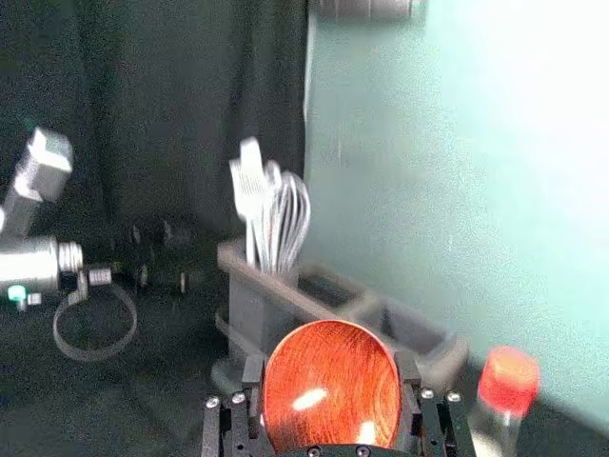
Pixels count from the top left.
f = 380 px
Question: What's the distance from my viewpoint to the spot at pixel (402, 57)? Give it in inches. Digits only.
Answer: 30.8

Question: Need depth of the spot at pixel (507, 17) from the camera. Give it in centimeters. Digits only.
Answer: 64.1

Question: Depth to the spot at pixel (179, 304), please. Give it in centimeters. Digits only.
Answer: 54.8

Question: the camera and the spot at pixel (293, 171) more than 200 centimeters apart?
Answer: no

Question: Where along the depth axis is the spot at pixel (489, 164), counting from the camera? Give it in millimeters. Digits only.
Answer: 714

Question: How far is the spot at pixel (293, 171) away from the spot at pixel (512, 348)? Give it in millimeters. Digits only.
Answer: 654

